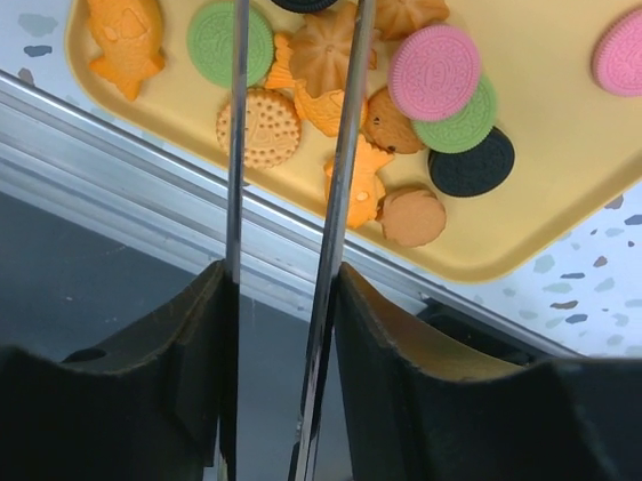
A tool is carried from the patterned round biscuit at (x=272, y=122) straight over to the pink disc at (x=434, y=71). Does it head left or right in the picture? Return JSON.
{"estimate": "right"}
If the gripper is at the image centre, which way, right or left, must it move in the image to reach the pink disc at (x=434, y=71)? Return JSON.
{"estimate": "right"}
